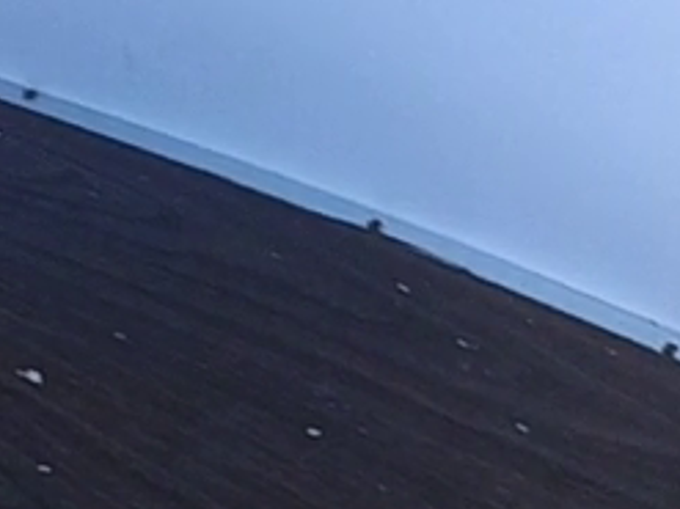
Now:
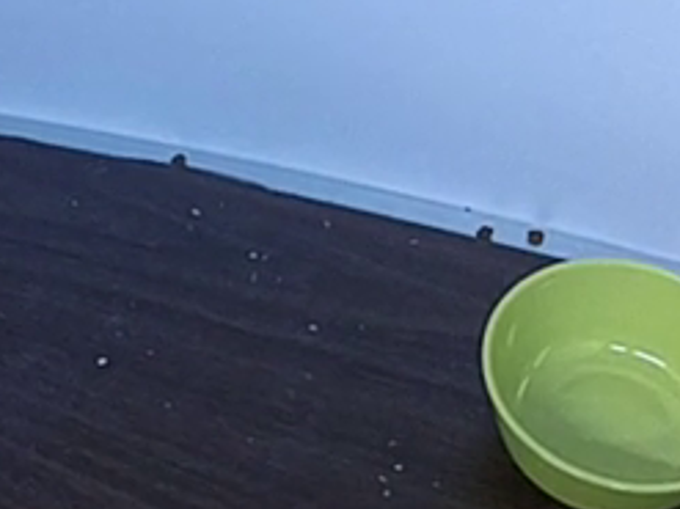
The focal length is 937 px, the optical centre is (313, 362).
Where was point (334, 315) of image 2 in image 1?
[541, 417]
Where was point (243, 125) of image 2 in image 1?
[449, 203]
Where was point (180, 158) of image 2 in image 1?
[376, 223]
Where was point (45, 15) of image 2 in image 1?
[262, 55]
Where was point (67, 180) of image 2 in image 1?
[267, 229]
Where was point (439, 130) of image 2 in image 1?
[647, 246]
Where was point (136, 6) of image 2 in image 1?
[366, 68]
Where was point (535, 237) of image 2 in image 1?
out of view
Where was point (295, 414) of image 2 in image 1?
out of view
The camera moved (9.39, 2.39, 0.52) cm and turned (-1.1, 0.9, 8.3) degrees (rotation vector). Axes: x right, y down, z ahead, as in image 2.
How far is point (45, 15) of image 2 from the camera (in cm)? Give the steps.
Same point in image 1: (262, 55)
Lens distortion: too large to triangulate
Depth ~ 50.4 cm
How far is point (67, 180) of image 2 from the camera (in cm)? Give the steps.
Same point in image 1: (267, 229)
Lens distortion: too large to triangulate
Depth ~ 50.7 cm
